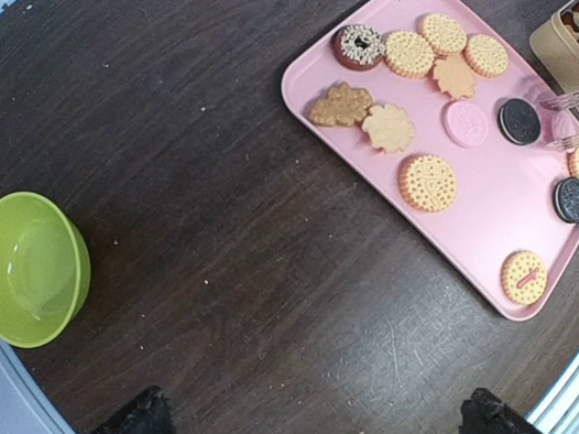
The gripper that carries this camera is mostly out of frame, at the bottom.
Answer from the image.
Q: How far would the fingers have to move in a straight line to touch the lime-green bowl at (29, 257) (centimetres)? Number only.
A: 28.4
Q: Based on this wrist cam shot, is the pink tray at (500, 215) left of where the TCP is now? (Y/N)
A: N.
Q: Suppose you drive the end effector forward by 10 cm. Would you still come up short of the pink tray? (Y/N)
A: Y.
